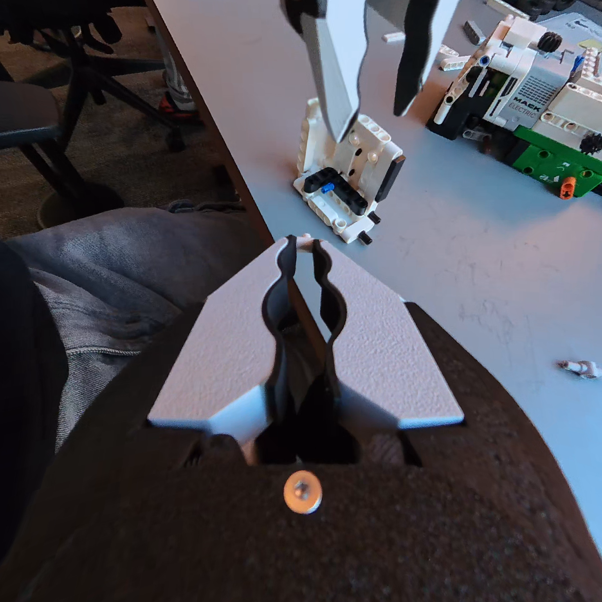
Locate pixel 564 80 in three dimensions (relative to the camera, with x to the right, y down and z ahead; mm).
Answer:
(170, -143, 187)

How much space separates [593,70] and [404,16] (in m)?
0.158

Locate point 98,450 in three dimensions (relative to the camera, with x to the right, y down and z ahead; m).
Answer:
(-0.038, 0.027, 0.063)

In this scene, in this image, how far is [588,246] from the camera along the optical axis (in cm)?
21.7

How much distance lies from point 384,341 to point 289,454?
105mm

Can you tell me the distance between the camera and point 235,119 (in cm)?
23.2

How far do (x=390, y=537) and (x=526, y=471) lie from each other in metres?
0.029

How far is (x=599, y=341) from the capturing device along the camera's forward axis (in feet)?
0.616

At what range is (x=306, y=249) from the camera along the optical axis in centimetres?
15.0

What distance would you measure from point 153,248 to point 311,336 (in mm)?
230

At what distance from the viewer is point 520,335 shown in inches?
7.28

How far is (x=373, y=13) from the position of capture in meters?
0.317

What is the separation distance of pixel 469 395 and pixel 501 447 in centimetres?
1.1

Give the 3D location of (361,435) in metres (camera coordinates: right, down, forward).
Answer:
(0.014, 0.030, 0.074)

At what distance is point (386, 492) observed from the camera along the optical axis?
0.171 feet

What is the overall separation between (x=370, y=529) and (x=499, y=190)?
0.851ft

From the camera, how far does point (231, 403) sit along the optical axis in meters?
0.069

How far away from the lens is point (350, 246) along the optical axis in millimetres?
198
